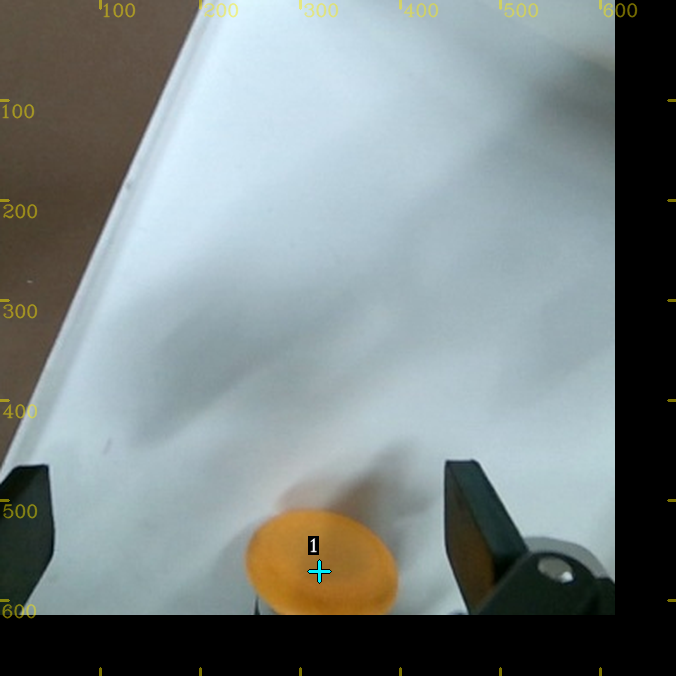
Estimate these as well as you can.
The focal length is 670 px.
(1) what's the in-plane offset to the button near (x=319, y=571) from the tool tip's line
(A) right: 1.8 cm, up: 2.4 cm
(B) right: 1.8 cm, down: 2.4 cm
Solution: B
